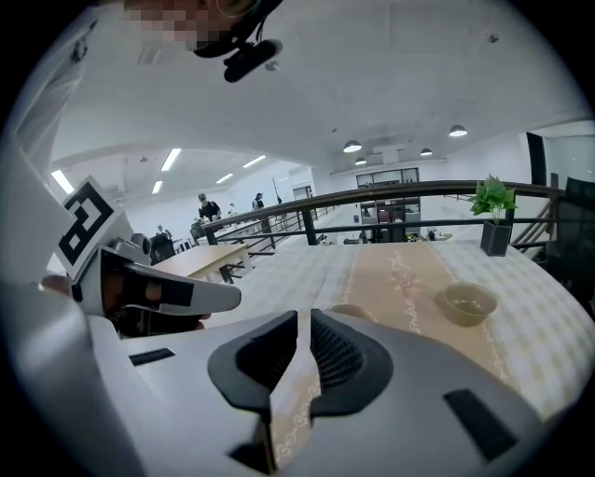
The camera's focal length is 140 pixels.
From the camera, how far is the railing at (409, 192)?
Its depth is about 0.60 m.
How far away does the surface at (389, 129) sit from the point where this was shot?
Somewhere near 3.19 m.
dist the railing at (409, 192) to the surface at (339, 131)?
Just about 3.99 m.
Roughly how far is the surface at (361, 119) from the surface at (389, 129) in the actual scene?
That's roughly 1.18 m.
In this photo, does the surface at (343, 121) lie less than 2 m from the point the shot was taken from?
No.
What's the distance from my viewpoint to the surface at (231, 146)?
Roughly 2.03 m.
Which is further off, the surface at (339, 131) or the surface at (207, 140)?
My answer is the surface at (339, 131).
